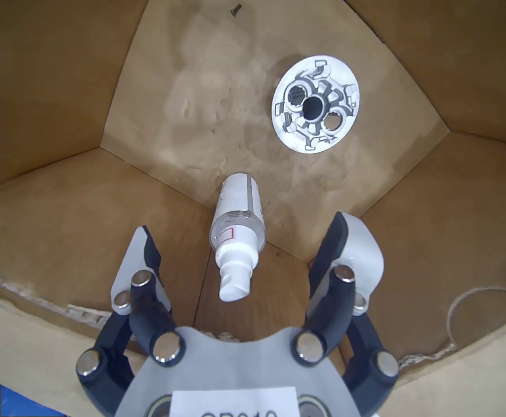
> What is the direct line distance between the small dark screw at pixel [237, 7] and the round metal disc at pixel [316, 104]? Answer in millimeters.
Somewhere around 99 mm.
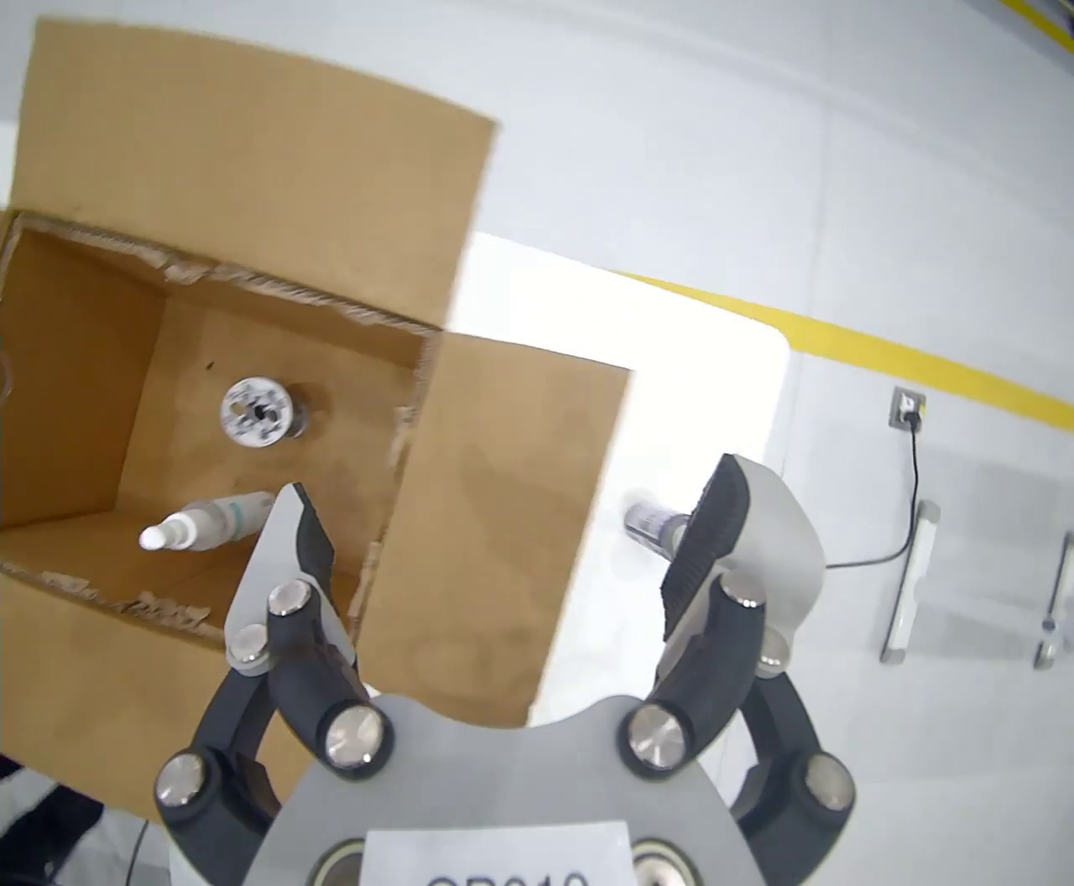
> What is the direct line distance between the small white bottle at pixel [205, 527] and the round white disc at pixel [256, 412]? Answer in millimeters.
Somewhere around 98 mm.
